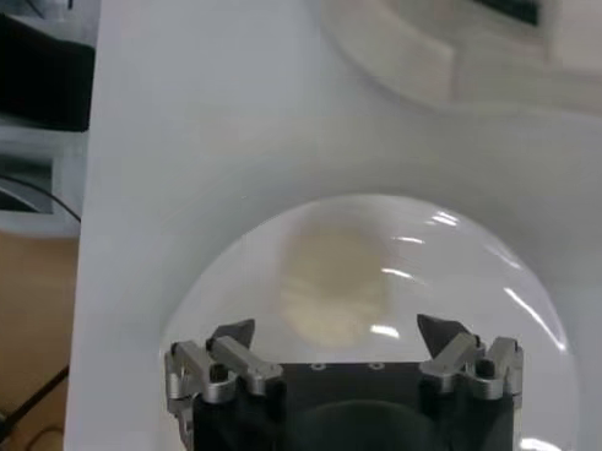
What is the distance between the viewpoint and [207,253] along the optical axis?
0.311 m

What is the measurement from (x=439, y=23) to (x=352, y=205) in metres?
0.160

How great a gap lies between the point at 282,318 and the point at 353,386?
0.156 m

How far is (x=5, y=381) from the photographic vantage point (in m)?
1.043

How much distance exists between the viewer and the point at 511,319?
0.978 ft

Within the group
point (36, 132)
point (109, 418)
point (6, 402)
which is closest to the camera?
point (109, 418)

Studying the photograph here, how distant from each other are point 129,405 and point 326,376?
21.9 centimetres

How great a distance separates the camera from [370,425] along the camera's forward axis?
12.7 cm

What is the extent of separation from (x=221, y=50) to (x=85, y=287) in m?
0.207

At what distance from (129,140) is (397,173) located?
0.680 ft

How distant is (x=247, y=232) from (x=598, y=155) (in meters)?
0.288

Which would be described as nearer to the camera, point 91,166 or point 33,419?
point 91,166

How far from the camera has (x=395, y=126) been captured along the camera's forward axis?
31.4 centimetres

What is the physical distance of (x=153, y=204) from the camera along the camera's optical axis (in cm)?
31.2

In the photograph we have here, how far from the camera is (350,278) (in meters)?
0.298

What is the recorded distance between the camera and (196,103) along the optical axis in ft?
1.031

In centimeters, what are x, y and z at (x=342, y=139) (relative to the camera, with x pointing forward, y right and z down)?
(31.4, 3.3, -6.7)

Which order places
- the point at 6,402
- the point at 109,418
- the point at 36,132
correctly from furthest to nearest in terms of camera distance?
the point at 6,402 > the point at 36,132 > the point at 109,418

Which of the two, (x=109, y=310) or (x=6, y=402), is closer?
(x=109, y=310)

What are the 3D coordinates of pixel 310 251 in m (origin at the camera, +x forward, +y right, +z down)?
(0.296, 0.007, 0.019)

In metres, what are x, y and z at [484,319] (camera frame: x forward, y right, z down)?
(0.302, 0.141, 0.072)

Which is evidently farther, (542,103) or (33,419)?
(33,419)

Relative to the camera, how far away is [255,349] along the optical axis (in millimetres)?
304
